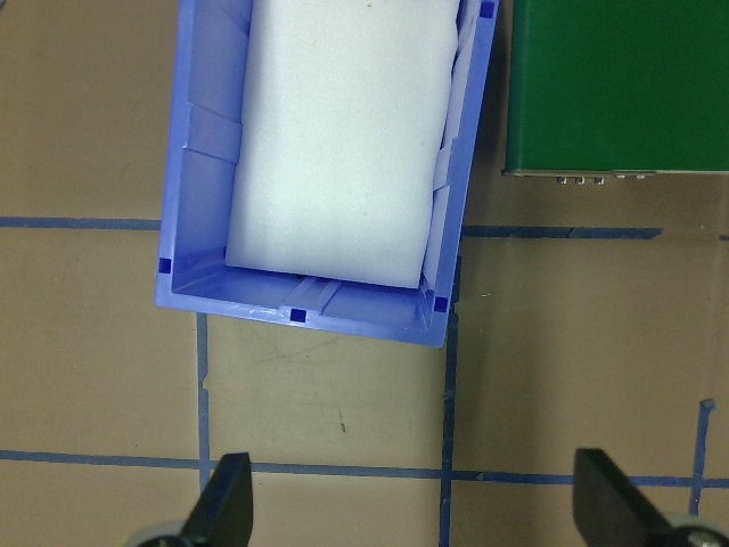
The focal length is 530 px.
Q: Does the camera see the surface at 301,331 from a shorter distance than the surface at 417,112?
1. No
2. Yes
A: 1
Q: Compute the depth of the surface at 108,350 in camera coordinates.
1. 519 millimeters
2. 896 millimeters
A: 1
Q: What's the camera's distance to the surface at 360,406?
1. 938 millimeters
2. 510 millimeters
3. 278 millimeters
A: 2
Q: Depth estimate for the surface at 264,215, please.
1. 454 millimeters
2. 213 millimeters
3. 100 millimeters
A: 1
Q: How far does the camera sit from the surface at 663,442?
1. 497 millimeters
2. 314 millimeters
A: 1
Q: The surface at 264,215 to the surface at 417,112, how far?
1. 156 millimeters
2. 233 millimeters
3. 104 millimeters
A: 1
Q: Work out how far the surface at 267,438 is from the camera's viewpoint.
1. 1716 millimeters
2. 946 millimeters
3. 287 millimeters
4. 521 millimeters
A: 4
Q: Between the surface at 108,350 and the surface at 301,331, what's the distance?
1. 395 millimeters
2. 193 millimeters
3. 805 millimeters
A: 2
